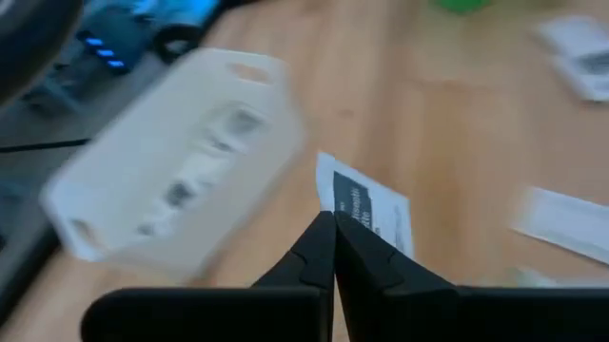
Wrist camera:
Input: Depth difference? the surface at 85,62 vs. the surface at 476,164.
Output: ~120.2 inches
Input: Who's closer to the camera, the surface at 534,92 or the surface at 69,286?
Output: the surface at 534,92
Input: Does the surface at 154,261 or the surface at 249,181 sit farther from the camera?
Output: the surface at 249,181
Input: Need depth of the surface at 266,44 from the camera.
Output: ~17.8 inches
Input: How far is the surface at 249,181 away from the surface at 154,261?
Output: ~3.6 inches
